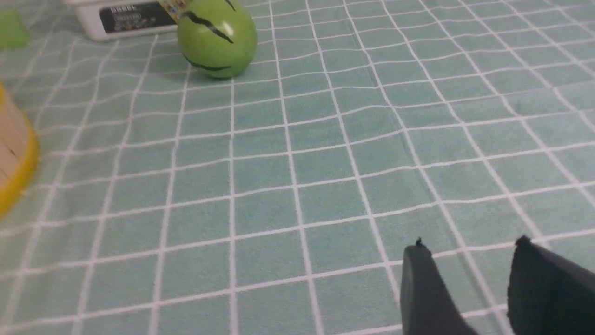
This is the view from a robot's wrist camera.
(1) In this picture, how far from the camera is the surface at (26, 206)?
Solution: 0.327 m.
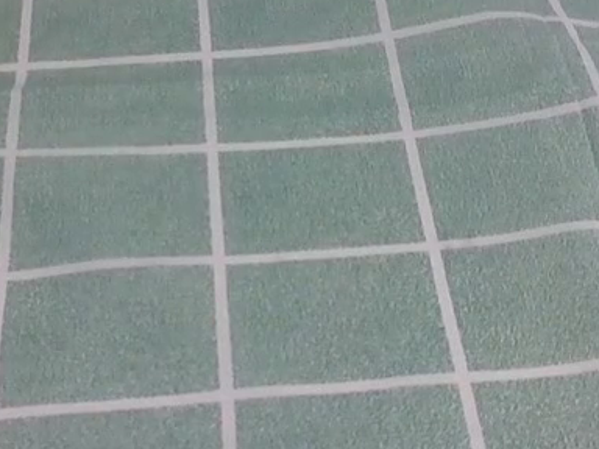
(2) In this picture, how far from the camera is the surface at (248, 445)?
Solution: 0.272 m.
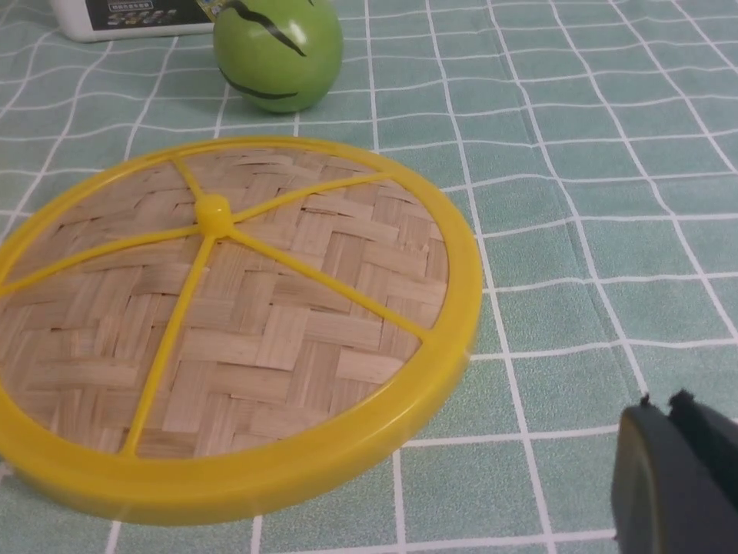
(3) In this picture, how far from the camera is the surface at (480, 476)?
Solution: 0.243 m.
